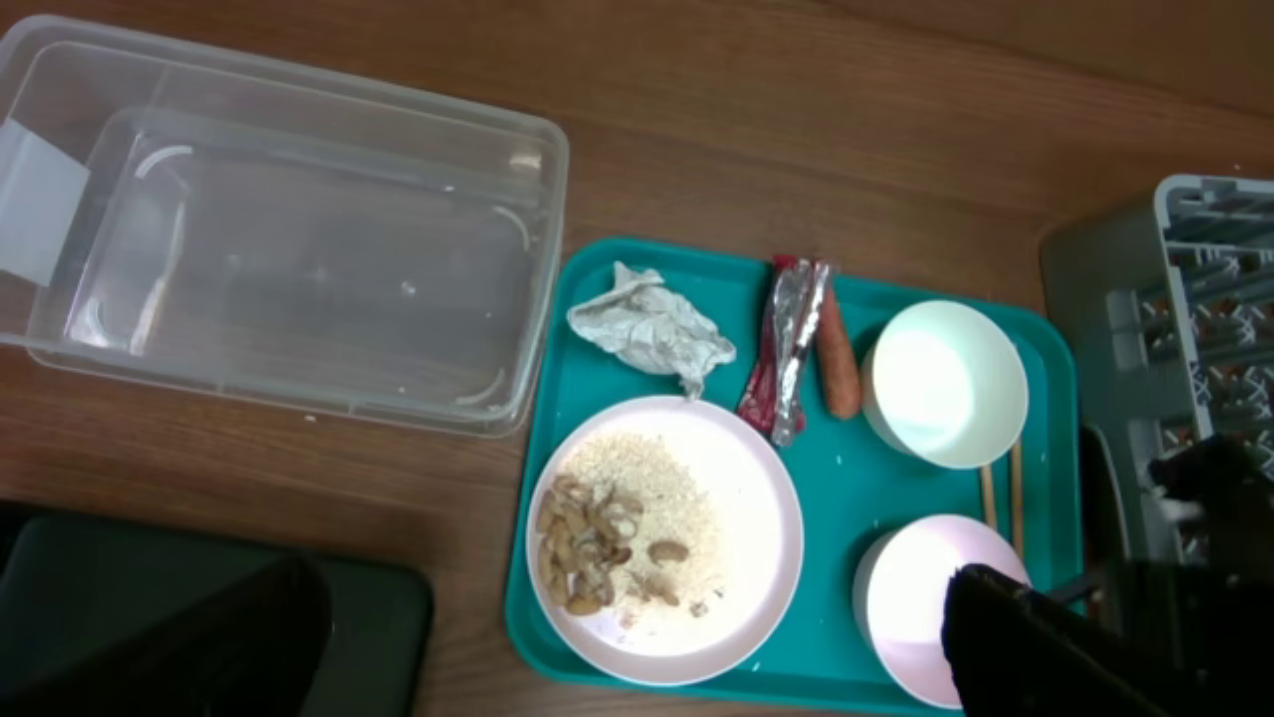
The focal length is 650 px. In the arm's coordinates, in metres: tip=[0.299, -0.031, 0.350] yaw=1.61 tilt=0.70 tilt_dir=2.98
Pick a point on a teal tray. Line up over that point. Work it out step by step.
Teal tray: pixel (868, 488)
Spot straight below the gripper: (547, 527)
Gap right in the image ≈ 0.233 m
Gap up in the image ≈ 0.028 m
Image right, in the arm's axes = (cos(yaw), sin(yaw)) = (cos(1.61), sin(1.61)) = (-0.039, 0.999)
Image up, in the arm's axes = (-sin(yaw), cos(yaw)) = (-0.999, -0.039)
Move = gap right * image right + gap up * image up = 0.233 * (-0.039, 0.999) + 0.028 * (-0.999, -0.039) = (-0.037, 0.232) m
Target = tip + move = (0.299, -0.031) + (-0.037, 0.232) = (0.262, 0.201) m
Distance to move = sqrt((-0.037)^2 + 0.232^2) = 0.235 m
Lined up before moving (within 0.02 m)? 0.235 >= 0.02, so no
